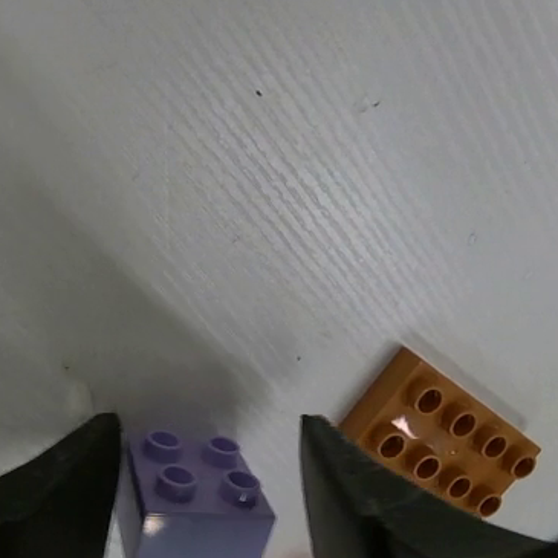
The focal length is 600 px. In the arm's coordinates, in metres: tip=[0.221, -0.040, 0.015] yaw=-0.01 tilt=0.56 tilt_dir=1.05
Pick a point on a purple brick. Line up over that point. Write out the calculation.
Purple brick: at (196, 514)
Where the gripper would land: (205, 426)
Gap right in the picture ≈ -0.009 m
Gap up in the picture ≈ -0.007 m
Picture right, in the arm's axes = (cos(yaw), sin(yaw)) = (cos(-0.01), sin(-0.01)) = (1.000, -0.010)
Picture up, in the arm's axes = (-sin(yaw), cos(yaw)) = (0.010, 1.000)
Move = gap right × picture right + gap up × picture up = -0.009 × (1.000, -0.010) + (-0.007) × (0.010, 1.000) = (-0.009, -0.007) m
Target = tip + move = (0.221, -0.040) + (-0.009, -0.007) = (0.212, -0.047) m
Distance to move = √((-0.009)² + (-0.007)²) = 0.011 m
Lined up already (within 0.02 m)? 0.011 < 0.02, so yes
